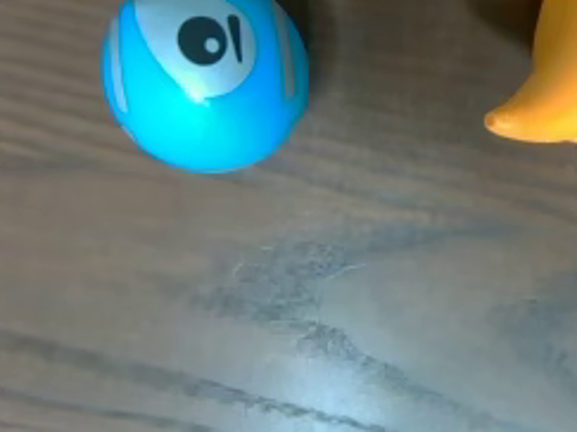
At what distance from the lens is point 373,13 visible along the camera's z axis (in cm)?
26.3

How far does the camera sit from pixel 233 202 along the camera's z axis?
27.8cm

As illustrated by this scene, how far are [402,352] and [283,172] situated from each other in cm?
7.6

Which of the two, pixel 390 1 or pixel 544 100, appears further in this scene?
pixel 390 1

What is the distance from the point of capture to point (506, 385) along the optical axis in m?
0.267

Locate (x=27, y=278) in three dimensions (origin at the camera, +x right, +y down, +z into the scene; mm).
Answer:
(-87, 22, 293)

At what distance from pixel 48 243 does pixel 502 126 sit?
166mm

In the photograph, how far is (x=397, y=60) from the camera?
263 mm

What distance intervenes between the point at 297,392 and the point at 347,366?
2.0 centimetres

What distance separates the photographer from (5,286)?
0.966 ft

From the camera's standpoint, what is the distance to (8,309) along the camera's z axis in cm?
29.5

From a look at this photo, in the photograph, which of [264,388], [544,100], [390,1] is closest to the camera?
[544,100]

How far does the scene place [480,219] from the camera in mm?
263

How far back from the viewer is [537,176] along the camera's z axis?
0.258 metres

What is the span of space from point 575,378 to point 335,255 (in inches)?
3.80

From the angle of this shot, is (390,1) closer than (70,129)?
Yes

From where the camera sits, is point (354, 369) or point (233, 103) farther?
point (354, 369)

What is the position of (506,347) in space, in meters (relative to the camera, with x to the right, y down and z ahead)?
(0.077, 0.047, 0.266)

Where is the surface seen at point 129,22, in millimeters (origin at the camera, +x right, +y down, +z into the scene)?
(-41, -52, 222)

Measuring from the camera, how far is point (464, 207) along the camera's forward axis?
10.38 inches

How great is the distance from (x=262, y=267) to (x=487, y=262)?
0.079 m

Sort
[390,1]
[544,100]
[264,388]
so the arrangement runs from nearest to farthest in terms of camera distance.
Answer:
1. [544,100]
2. [390,1]
3. [264,388]

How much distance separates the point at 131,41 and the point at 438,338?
0.138 m
